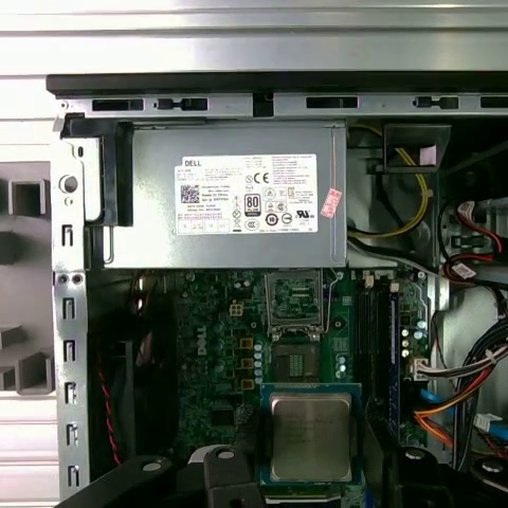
**I need the width of the grey power supply at (x=230, y=196).
Options: 7.9 cm | 16.9 cm**
7.9 cm

**Please give distance of the green motherboard at (x=220, y=349) from the cpu at (x=310, y=432).
Options: 44.1 cm | 23.2 cm | 12.2 cm**
23.2 cm

**How long does the grey power supply at (x=230, y=196) measure from end to end?
Options: 22.2 cm | 11.5 cm | 6.0 cm**
11.5 cm

**What's farther from the viewpoint: the grey power supply at (x=230, y=196) or the green motherboard at (x=220, y=349)?
Options: the grey power supply | the green motherboard**
the green motherboard

